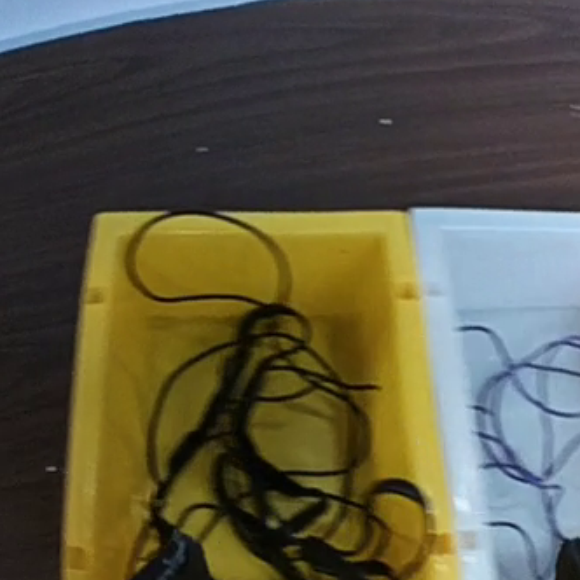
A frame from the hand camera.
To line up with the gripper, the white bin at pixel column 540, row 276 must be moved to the left in this image.
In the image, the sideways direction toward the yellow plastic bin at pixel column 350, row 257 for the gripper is left.
